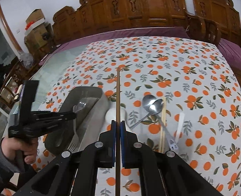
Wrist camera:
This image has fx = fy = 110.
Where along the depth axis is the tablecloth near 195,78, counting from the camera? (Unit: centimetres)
I'd estimate 28.2cm.

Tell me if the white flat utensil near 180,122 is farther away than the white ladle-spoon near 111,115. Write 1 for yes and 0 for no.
0

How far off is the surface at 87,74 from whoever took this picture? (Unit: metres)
Roughly 0.429m.

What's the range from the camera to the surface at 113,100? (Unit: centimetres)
That's 31.0cm.

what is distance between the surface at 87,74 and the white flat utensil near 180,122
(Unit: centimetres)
approx 38.7cm

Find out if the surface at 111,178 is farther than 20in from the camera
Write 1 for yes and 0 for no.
0

